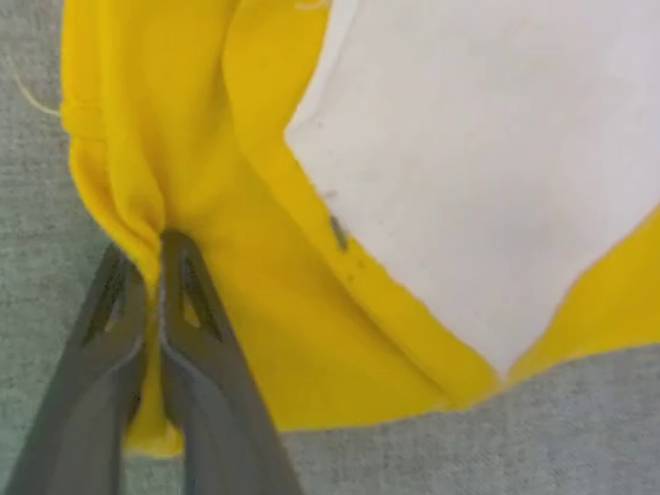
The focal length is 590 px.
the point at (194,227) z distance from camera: 8.9 cm
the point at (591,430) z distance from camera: 14.0 cm
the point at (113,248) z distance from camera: 8.8 cm
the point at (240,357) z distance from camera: 7.8 cm
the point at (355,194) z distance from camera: 9.2 cm
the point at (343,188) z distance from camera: 9.1 cm
